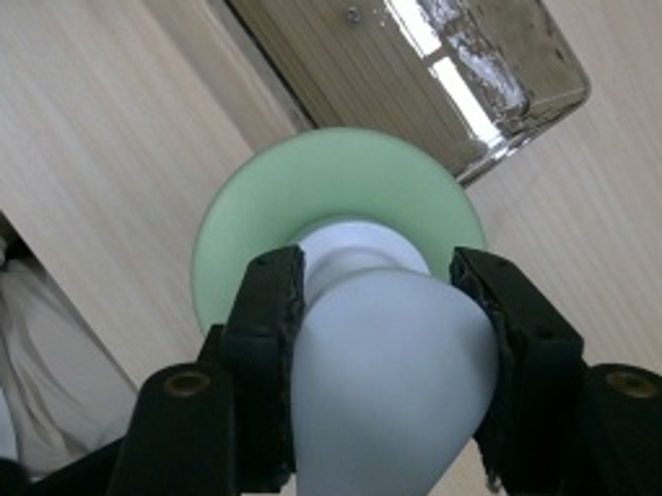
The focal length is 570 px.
Determine the distance from the surface at x=35, y=260 to the container at x=429, y=37. A rough figure will do.
37 cm.

What's the depth of the bottle at x=338, y=193 in this frame? A rough figure will do.
17 cm.

Is the container at x=429, y=37 nearer to the camera than the surface at x=175, y=437, or the other way round?
The surface at x=175, y=437.

I want to know how far the surface at x=35, y=260 is from the camera. A rough figure will do.
48 cm.

Compute the depth of the surface at x=1, y=162 in camera coordinates. A rough figure will do.
38 cm.

Tell me whether the surface at x=658, y=201 is closer to the camera than the surface at x=523, y=434. Write 1 for yes and 0 for no.
0

